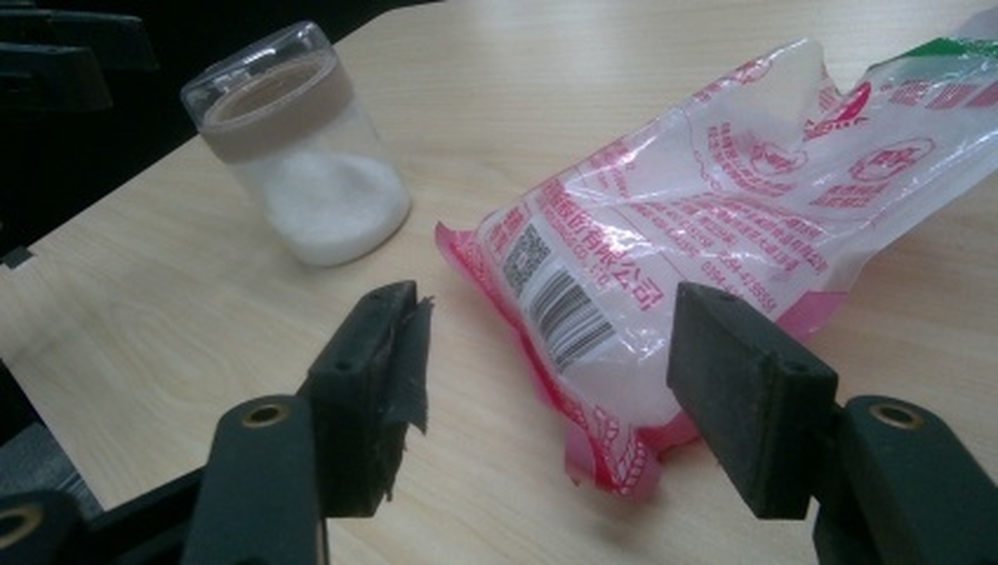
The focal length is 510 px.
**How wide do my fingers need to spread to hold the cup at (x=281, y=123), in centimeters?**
7.1 centimeters

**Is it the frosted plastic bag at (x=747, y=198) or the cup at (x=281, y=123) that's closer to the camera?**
the frosted plastic bag

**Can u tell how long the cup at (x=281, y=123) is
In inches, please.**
4.8 inches

